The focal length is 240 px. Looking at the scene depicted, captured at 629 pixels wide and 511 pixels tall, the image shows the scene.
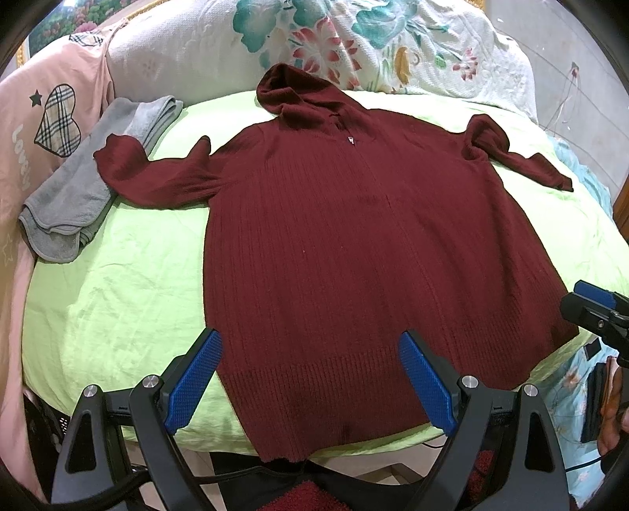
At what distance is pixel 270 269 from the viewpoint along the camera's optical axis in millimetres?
247

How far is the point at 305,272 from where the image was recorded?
245 millimetres

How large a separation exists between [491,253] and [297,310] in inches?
9.48

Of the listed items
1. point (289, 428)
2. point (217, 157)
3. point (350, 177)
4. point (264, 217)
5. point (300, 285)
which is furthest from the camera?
point (217, 157)

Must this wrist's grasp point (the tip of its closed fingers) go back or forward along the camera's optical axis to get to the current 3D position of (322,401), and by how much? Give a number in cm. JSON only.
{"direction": "forward", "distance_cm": 4.9}

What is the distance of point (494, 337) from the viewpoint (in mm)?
187

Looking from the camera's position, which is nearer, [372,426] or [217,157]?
[372,426]

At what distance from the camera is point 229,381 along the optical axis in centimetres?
18.8

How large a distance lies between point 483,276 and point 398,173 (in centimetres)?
20.4

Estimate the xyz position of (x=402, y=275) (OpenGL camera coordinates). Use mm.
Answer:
(97, -12, -240)

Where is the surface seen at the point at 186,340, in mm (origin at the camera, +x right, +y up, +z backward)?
(-120, -75, -207)

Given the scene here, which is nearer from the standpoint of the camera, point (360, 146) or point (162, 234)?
point (162, 234)

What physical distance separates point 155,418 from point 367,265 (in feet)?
0.753

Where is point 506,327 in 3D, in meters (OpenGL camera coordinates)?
(0.209, -0.067, -0.188)

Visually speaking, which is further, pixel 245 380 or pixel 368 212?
pixel 368 212

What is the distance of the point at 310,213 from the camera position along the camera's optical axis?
0.957ft

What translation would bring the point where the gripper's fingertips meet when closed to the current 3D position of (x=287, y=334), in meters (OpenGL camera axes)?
(-0.019, -0.028, -0.081)

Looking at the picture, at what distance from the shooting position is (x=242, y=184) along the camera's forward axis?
33.0cm

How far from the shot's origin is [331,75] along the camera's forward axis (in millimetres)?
496

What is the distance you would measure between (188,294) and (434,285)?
0.261 metres

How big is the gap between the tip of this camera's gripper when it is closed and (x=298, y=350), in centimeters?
8.4

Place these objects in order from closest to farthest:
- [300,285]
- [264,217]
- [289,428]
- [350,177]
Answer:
[289,428] → [300,285] → [264,217] → [350,177]

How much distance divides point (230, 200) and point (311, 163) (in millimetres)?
140

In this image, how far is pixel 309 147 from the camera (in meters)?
0.383

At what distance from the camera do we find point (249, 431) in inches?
6.56

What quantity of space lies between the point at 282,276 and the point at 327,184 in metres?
0.158

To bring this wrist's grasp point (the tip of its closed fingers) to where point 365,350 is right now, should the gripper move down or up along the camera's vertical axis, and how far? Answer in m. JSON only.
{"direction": "down", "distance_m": 0.041}
